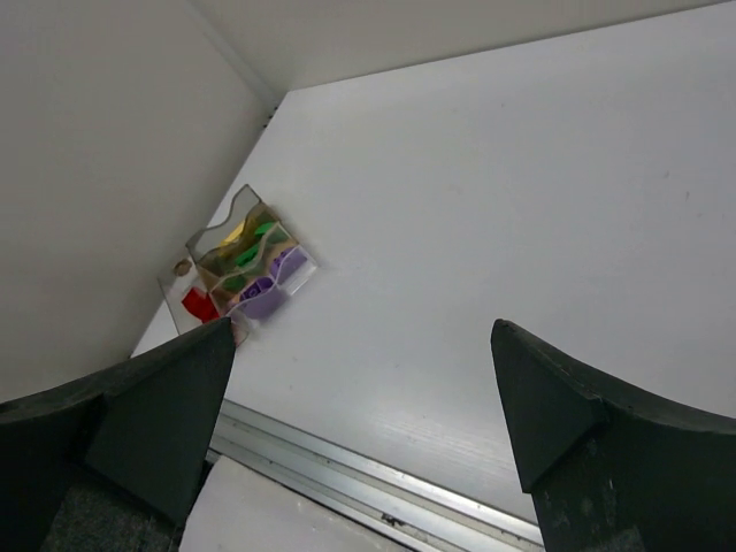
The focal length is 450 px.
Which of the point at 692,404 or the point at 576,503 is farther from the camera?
the point at 692,404

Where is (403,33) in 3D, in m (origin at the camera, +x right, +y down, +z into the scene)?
(0.046, -0.440, 0.826)

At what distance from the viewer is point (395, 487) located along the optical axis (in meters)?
0.486

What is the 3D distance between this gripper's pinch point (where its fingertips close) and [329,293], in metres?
0.528

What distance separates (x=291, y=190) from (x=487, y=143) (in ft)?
1.240

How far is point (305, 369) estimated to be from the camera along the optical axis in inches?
24.48

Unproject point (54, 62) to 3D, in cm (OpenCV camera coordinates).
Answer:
(-54.5, -35.4, 75.2)

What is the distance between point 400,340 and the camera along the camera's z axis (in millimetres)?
571

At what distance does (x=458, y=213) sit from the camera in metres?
0.633

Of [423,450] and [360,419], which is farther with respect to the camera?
[360,419]

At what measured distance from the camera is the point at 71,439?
2.84 inches

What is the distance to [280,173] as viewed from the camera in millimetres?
911

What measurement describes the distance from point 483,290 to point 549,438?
46.2 cm

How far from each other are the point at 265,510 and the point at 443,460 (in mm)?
229

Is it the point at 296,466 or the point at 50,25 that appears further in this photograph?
the point at 50,25

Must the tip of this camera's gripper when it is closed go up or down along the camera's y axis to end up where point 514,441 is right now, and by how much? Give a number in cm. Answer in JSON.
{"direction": "down", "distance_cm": 2.6}

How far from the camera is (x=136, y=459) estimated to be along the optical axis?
9.1cm

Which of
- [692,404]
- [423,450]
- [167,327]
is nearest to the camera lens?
[692,404]

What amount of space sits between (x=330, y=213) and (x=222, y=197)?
1.258 ft

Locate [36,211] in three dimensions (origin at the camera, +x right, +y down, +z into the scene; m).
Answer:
(-0.570, -0.103, 0.744)

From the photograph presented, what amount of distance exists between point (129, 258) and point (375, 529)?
693mm

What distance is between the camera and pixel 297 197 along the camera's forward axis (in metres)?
0.840

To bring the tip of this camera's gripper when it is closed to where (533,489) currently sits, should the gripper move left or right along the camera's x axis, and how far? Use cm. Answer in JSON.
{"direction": "right", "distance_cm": 4.4}

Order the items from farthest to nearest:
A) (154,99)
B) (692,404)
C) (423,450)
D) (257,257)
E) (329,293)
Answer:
(154,99), (257,257), (329,293), (423,450), (692,404)

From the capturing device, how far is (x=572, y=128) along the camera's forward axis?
2.012ft

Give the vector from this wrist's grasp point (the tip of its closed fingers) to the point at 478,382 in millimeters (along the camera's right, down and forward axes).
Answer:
(117, 101, 346)

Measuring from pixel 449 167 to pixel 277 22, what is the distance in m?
0.512
